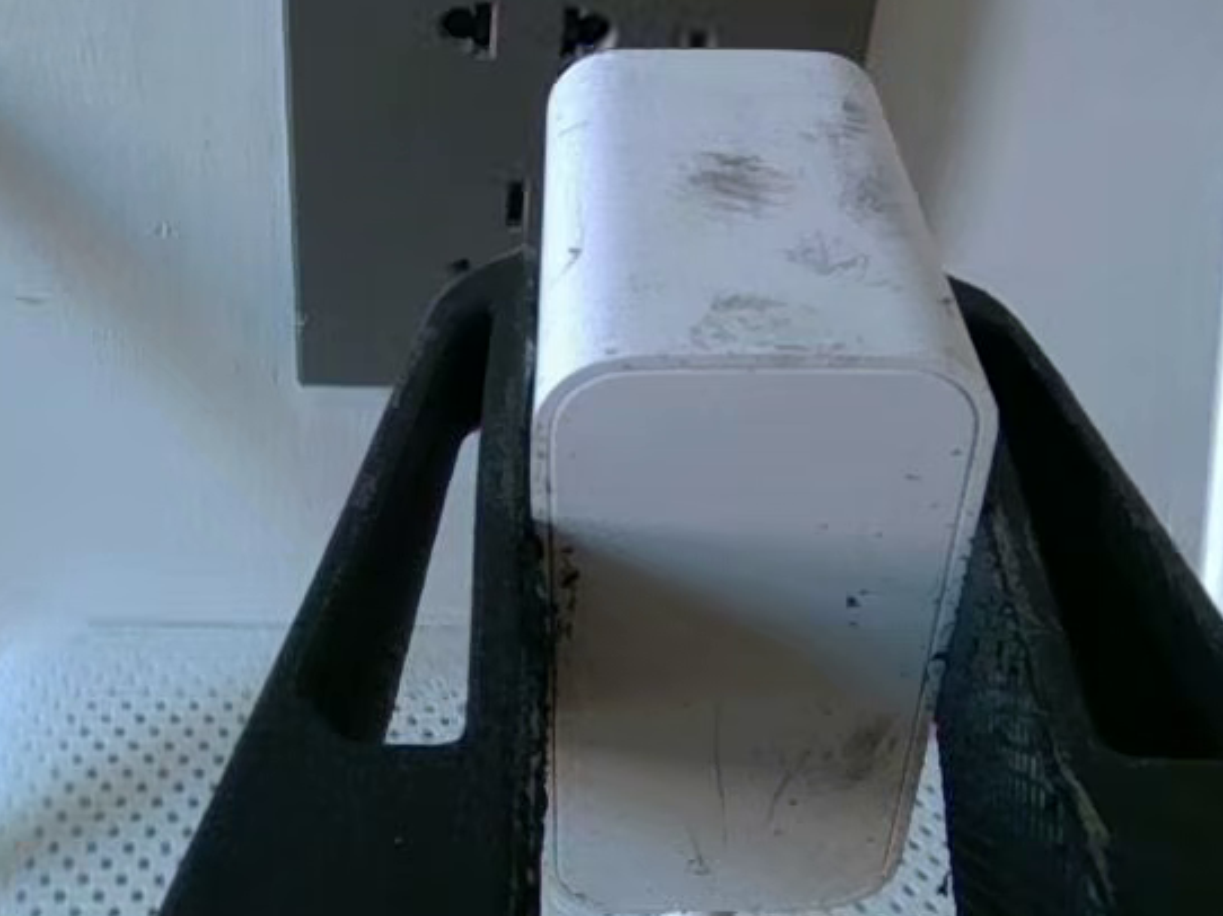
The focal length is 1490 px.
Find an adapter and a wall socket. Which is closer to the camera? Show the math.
Adapter: at (752, 445), depth ≈ 9.3 cm
Wall socket: at (414, 131), depth ≈ 22.5 cm
Depths: 9.3 < 22.5
Closer: adapter
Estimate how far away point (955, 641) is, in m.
0.100
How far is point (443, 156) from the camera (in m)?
0.228
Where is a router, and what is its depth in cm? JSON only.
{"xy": [53, 874], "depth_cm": 25.2}
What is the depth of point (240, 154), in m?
0.234
